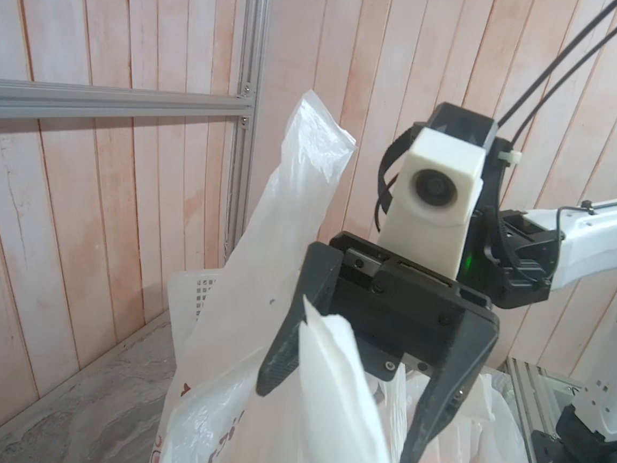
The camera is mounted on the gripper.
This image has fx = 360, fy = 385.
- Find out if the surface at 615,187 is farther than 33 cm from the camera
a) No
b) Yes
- b
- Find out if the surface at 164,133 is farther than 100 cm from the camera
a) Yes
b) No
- b
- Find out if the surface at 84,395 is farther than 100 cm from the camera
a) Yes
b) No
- b
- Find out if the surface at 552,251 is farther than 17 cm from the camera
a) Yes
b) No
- a
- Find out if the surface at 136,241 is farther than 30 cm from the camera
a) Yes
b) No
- a
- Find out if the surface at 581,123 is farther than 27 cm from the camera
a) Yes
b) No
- a
